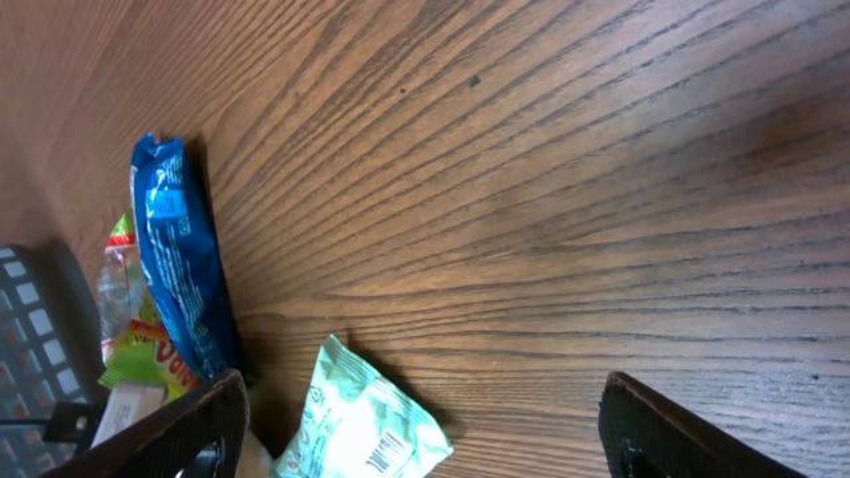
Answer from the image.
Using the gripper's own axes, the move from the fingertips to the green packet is 0.03 m left, 0.11 m down and 0.08 m forward.
